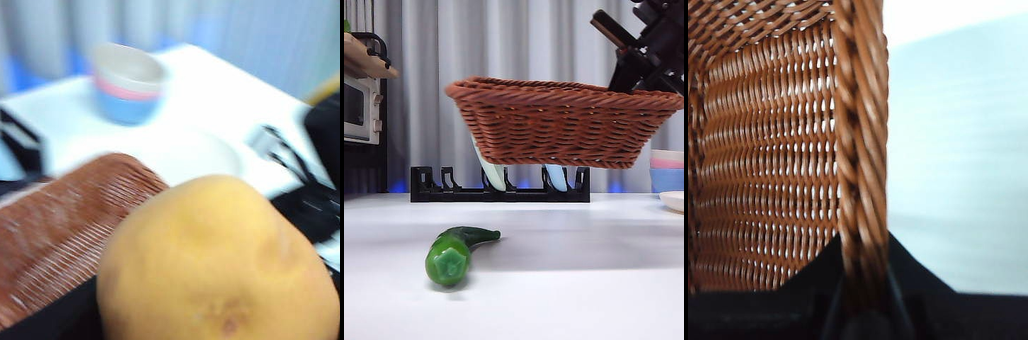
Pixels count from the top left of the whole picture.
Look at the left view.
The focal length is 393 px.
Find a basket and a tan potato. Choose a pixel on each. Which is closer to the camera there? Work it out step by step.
Basket: pixel (38, 238), depth ≈ 45.9 cm
Tan potato: pixel (215, 294), depth ≈ 7.9 cm
Compare the depths: 7.9 < 45.9
Closer to the camera: tan potato
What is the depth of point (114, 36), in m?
0.93
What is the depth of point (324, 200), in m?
0.34
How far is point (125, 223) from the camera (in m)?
0.10
